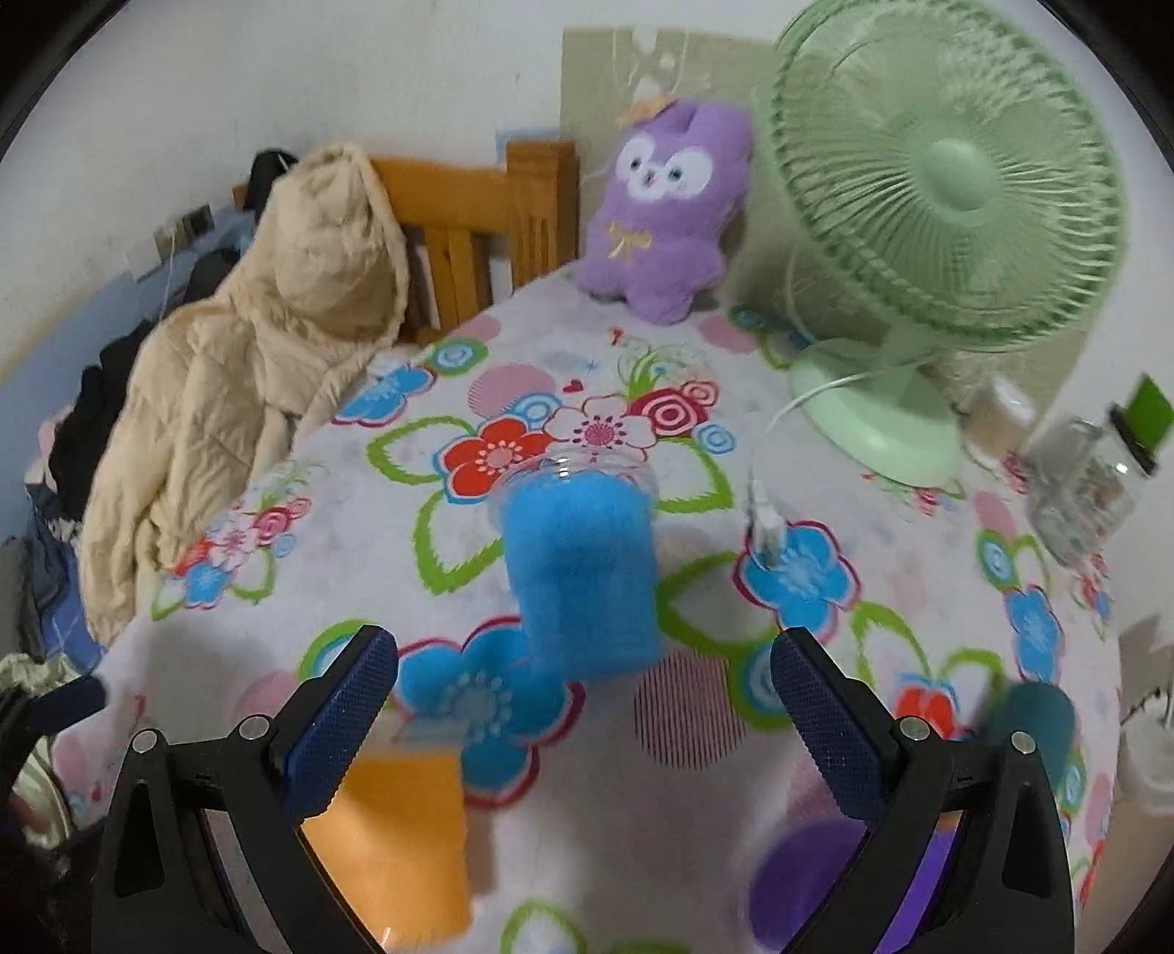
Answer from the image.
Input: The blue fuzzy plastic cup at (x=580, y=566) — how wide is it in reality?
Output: I'd estimate 5.8 centimetres.
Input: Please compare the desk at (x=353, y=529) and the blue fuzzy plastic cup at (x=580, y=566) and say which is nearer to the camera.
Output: The blue fuzzy plastic cup is nearer.
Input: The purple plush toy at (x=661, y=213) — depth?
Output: Estimated at 31.4 centimetres.
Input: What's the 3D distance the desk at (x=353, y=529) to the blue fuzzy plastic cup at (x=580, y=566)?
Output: It's about 15.0 centimetres.
